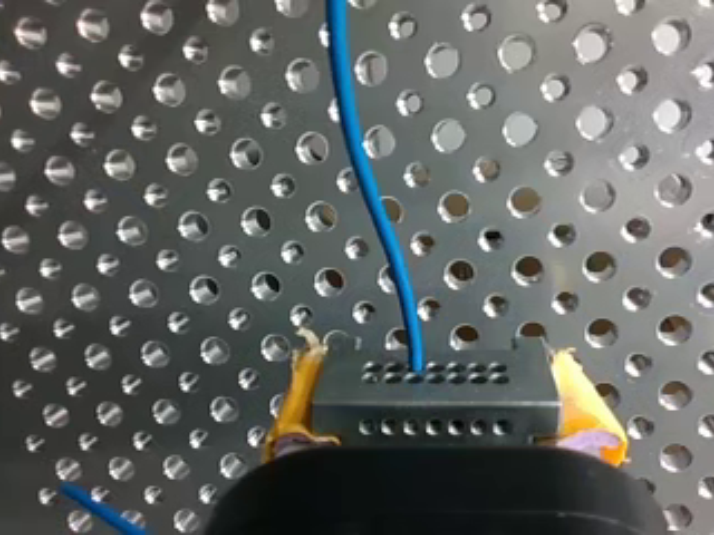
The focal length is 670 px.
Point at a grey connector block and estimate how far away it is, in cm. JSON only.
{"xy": [483, 397], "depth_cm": 11.8}
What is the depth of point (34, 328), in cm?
22.1
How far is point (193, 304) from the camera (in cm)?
21.2
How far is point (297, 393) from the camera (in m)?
0.128
